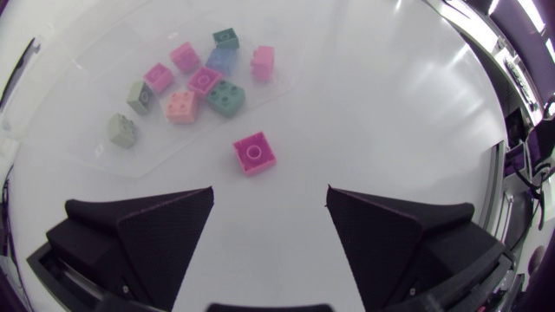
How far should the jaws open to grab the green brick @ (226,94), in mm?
37 mm
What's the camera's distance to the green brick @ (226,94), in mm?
205 mm
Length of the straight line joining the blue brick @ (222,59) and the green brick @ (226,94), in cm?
5.9 cm
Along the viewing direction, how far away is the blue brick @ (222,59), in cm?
22.8 cm
